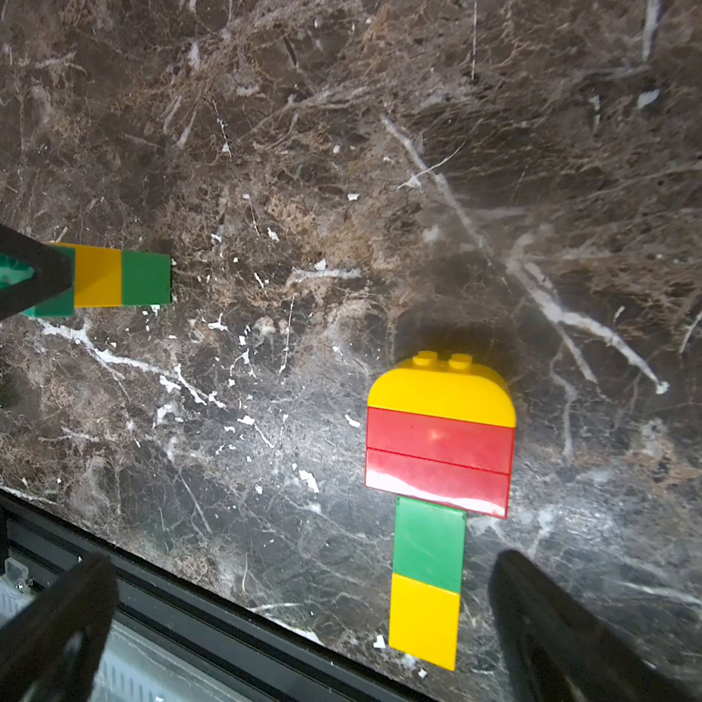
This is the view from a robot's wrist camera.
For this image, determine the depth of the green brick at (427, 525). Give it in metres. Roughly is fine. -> 0.18 m
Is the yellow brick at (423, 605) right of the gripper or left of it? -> right
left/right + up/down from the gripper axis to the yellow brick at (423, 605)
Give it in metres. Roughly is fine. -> right by 0.06 m, down by 0.10 m
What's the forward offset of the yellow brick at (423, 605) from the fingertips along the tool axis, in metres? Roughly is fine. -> 0.06 m
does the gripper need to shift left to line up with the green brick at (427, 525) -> nope
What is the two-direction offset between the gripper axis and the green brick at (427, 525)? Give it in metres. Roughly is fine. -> right by 0.06 m, down by 0.06 m
